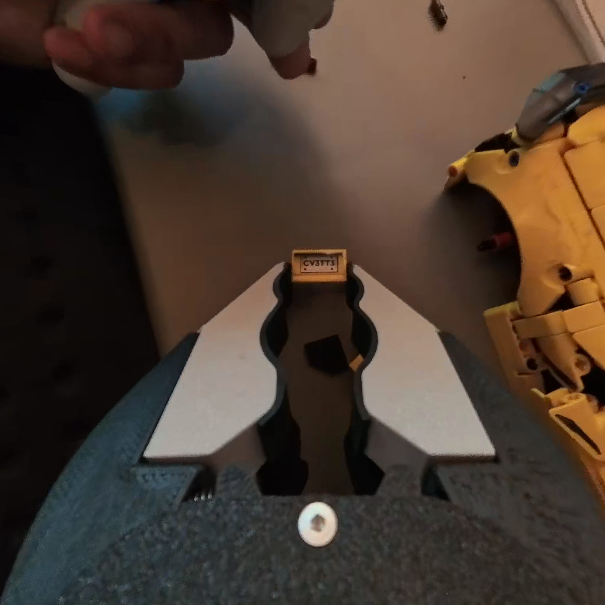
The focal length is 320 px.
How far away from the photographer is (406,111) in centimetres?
17.4

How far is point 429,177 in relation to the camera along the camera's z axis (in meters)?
0.166

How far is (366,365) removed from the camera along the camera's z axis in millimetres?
90

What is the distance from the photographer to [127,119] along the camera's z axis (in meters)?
0.168

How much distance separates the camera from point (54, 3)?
11.7 centimetres

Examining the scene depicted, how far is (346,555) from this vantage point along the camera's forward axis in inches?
1.81

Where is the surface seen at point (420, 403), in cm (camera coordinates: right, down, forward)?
(2.7, 2.3, 7.1)

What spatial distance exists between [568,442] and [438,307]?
7.1 centimetres

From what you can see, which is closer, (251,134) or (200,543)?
(200,543)

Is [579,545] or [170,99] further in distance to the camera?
[170,99]

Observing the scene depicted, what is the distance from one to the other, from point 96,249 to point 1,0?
3.28 inches

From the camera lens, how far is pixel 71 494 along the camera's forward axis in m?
0.060

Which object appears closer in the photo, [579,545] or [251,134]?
[579,545]

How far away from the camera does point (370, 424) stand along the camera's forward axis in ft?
0.226

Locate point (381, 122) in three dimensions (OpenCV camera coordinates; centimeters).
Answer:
(4.4, -9.8, 17.2)

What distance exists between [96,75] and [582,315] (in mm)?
192

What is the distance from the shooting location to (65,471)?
0.064m

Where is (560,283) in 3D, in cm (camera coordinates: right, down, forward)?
(9.6, -0.7, 11.2)

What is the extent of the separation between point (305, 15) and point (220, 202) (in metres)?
0.082

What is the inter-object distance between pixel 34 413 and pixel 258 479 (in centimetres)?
8.5
